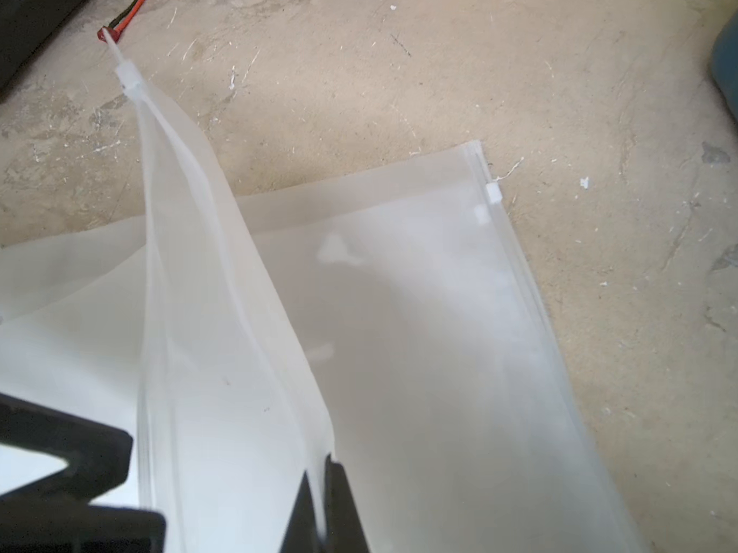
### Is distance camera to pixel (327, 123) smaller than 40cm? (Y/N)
Y.

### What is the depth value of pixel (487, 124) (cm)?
27.2cm.

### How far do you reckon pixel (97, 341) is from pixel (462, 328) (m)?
0.211m.

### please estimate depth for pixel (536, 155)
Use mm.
262mm.

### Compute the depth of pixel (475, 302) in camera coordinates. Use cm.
21.5cm.

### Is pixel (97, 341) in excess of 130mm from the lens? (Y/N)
Y.

